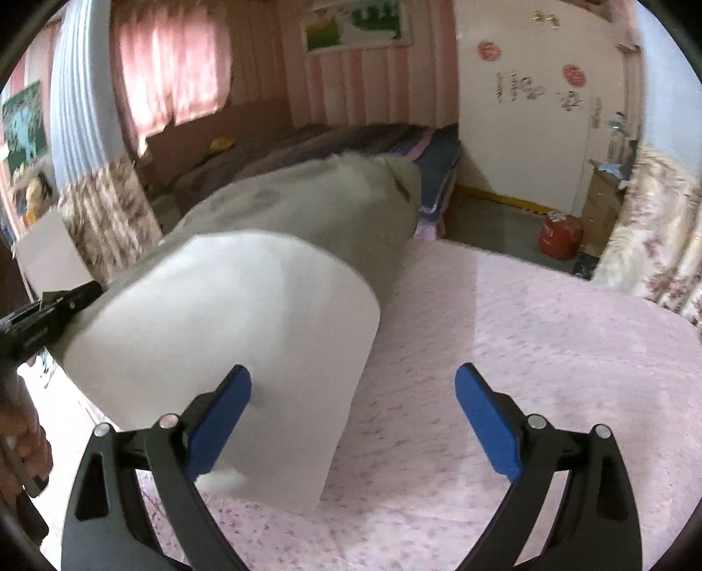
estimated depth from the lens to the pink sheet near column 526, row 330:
10.4 inches.
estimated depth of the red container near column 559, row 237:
56.7 inches.
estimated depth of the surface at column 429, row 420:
8.2 inches.
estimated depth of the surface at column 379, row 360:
10.3 inches.
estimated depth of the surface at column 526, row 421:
2.6 inches.
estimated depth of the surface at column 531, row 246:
65.8 inches.
